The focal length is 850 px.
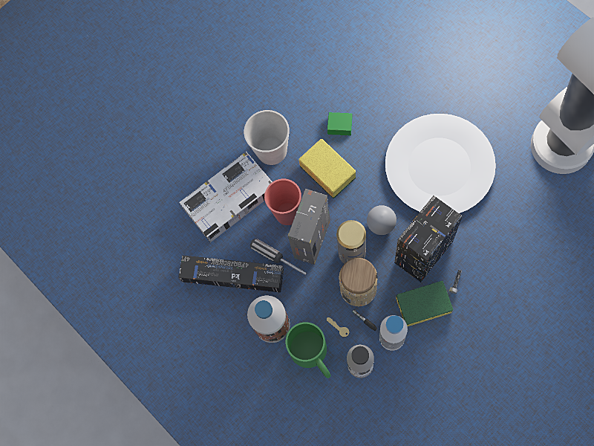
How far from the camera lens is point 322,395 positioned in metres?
1.567

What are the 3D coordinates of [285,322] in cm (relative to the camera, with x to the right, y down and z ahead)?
(-2.1, 18.0, 153.3)

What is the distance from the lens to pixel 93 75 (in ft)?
5.902

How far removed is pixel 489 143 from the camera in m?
1.669

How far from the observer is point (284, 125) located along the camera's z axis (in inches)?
64.75

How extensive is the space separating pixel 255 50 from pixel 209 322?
0.582 metres

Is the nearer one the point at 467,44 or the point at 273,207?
the point at 273,207

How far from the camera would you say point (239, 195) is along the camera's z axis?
1654 mm

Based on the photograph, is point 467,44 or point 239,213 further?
point 467,44

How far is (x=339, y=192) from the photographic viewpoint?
1.678m

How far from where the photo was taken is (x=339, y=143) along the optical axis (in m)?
1.712

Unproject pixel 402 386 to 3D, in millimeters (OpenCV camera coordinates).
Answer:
(194, 301, 1561)

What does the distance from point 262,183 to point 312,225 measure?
198 mm

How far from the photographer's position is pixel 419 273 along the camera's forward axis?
5.119 ft

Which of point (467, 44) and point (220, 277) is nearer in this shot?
point (220, 277)

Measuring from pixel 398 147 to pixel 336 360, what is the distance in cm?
43.7

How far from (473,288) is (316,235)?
0.320 metres
